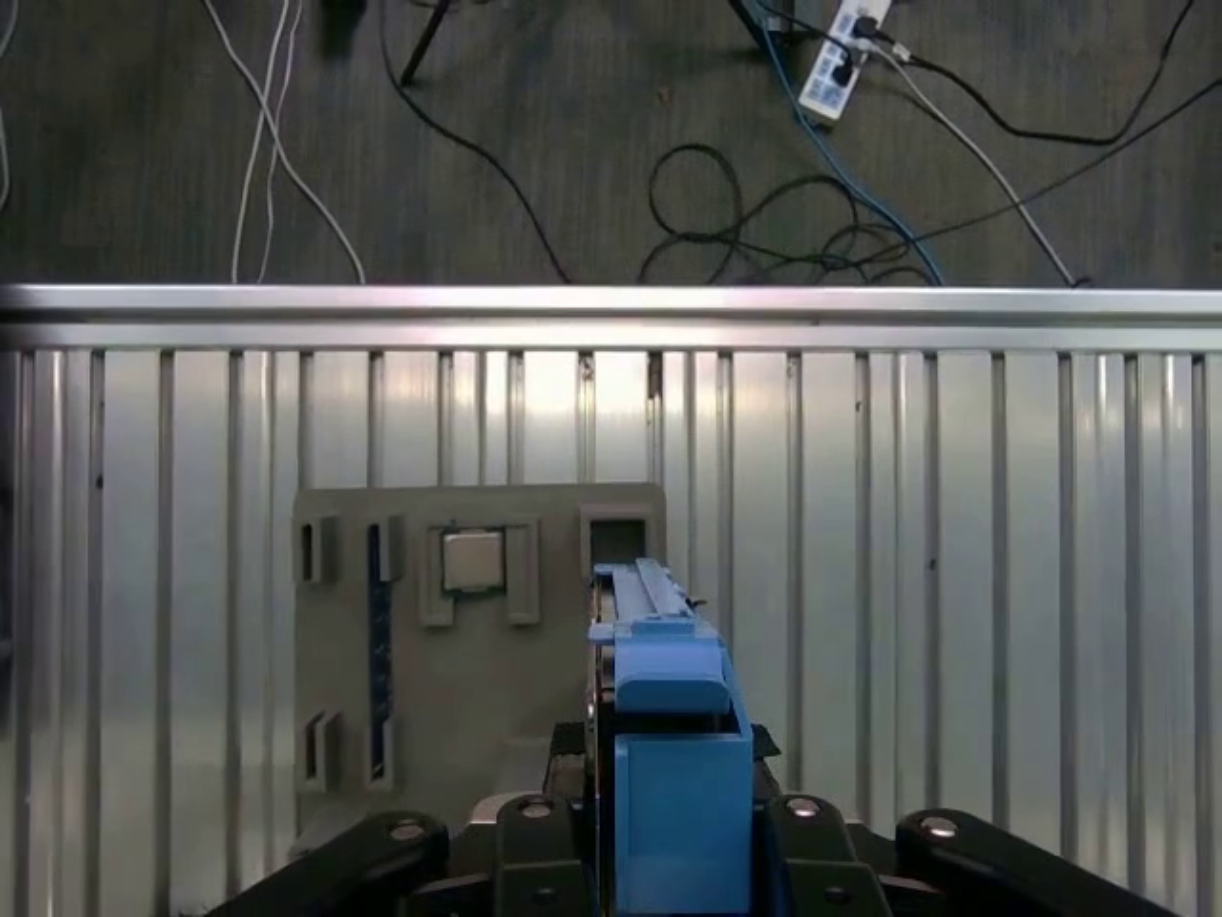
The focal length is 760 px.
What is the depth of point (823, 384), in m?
0.440
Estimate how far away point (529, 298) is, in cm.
43.6
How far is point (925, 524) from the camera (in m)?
0.440
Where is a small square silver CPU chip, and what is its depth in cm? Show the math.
Position in the image: (472, 554)
Opposite edges: (471, 529), (474, 590)
Size in pixels = √((474 - 471)² + (590 - 529)²) = 61 px
True size ≈ 3.3 cm
Distance from the camera = focal length · true size / size in pixels = 760 · 3.3 / 61 = 41.1 cm
